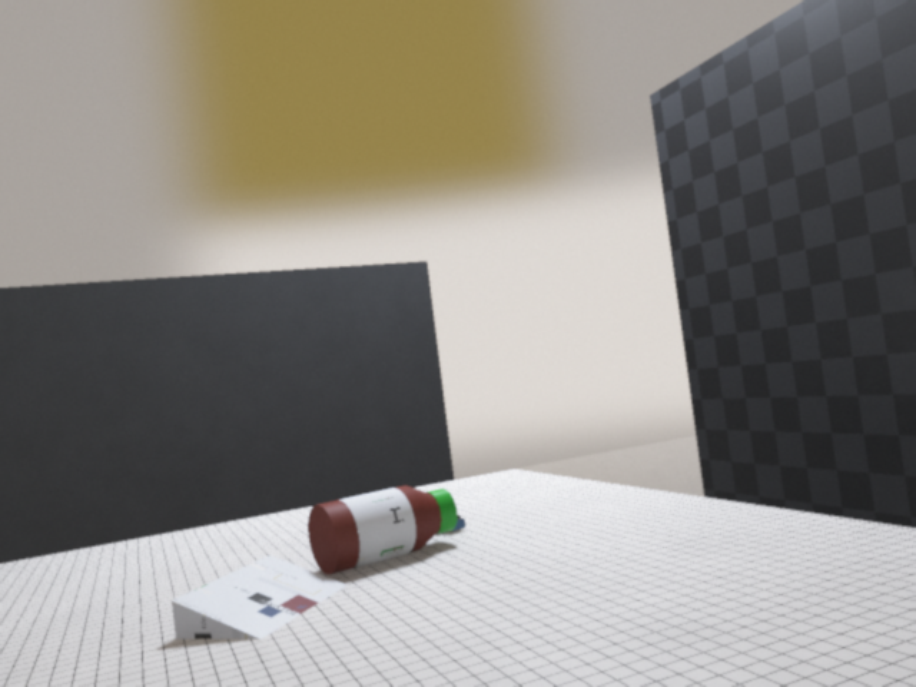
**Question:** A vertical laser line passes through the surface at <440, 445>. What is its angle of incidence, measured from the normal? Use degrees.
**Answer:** 90

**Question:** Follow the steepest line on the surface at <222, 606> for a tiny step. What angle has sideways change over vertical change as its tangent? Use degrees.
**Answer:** 69

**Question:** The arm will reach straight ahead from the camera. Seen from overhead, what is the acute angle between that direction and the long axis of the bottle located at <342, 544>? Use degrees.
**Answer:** 55

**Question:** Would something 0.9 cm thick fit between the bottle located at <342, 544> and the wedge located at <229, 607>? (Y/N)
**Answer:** Y

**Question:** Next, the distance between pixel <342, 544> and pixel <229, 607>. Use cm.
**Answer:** 9.0

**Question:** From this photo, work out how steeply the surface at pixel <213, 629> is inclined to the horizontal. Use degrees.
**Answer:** 89

